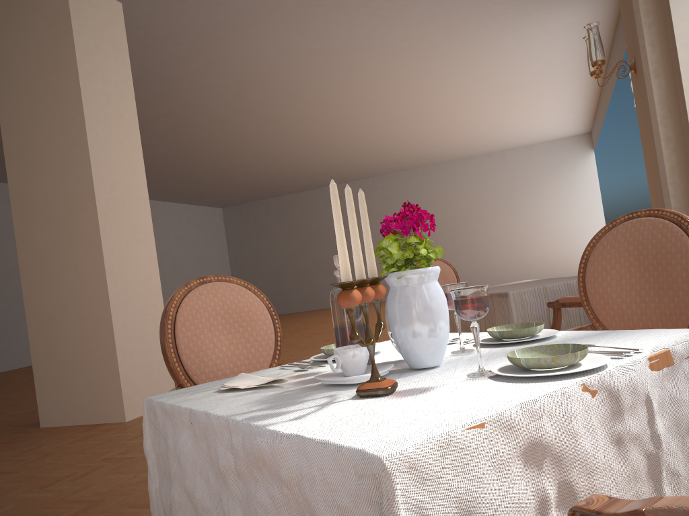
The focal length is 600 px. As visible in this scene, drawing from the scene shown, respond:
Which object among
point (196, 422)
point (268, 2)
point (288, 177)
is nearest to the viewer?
point (196, 422)

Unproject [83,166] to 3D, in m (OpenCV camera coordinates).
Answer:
(-2.08, -0.79, 4.75)

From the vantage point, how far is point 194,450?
1.01 meters

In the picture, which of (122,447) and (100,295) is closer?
(122,447)

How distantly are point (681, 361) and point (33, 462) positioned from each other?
154 inches

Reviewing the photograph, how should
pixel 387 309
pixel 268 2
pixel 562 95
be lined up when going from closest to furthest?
pixel 387 309, pixel 268 2, pixel 562 95

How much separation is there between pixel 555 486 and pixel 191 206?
1953cm

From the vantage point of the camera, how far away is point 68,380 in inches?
191

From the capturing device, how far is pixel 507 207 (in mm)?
17782

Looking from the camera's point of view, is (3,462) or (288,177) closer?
(3,462)

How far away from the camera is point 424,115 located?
1244 cm

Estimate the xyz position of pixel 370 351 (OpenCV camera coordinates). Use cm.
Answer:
(4, 13, 90)

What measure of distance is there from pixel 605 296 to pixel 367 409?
1.17 m

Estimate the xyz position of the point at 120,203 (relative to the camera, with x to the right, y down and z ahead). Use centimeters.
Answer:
(-187, -52, 498)

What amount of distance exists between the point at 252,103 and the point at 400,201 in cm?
952

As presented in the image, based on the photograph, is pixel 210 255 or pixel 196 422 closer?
pixel 196 422

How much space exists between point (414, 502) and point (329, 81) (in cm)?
940

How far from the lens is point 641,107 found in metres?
3.86

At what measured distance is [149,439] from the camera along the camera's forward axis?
119 centimetres

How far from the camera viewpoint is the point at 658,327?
161cm

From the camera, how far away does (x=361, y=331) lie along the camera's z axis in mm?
1116

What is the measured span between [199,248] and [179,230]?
1.11 metres

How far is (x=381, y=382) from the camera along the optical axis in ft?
2.90
